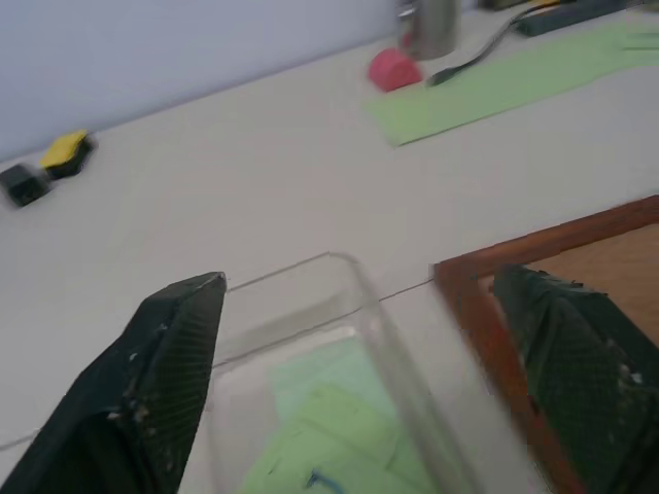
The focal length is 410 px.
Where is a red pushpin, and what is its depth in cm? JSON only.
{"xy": [392, 71], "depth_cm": 42.7}
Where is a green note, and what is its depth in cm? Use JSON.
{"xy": [413, 113], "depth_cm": 39.1}
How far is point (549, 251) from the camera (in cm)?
23.1
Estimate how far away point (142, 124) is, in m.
0.51
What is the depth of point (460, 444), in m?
0.18
